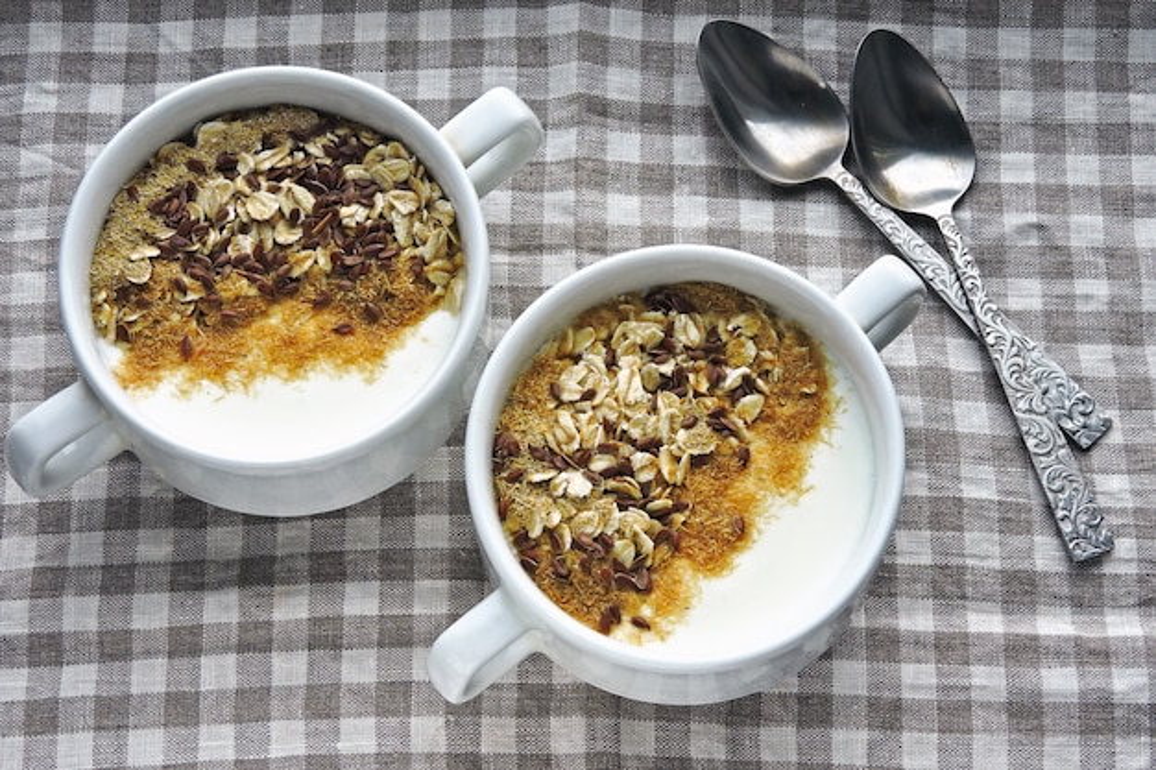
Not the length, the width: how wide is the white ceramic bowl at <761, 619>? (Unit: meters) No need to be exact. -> 0.10
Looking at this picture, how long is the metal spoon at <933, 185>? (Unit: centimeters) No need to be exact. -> 15
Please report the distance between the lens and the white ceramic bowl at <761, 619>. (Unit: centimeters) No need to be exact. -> 56
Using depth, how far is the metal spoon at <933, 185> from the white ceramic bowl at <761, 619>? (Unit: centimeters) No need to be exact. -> 14
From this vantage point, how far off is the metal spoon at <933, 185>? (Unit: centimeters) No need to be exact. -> 63
